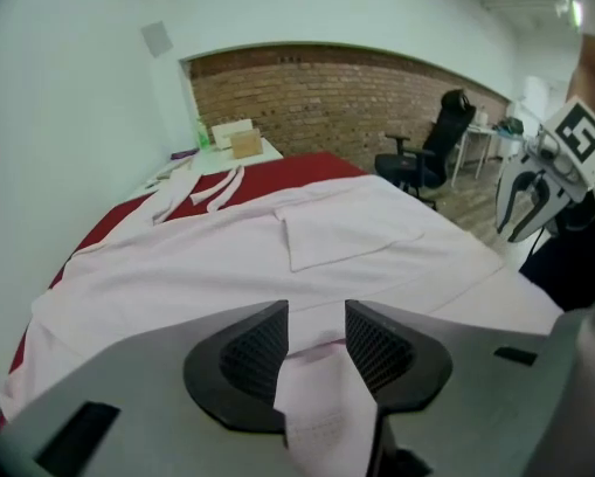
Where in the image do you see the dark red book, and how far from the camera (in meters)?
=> The camera can't see the dark red book from here.
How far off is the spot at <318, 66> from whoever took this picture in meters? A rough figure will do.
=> Roughly 1.03 metres
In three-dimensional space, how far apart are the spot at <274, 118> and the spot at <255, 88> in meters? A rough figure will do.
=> Roughly 0.28 metres
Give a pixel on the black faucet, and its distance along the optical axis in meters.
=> I don't see any black faucet in this image.
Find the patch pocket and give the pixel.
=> <348, 229>
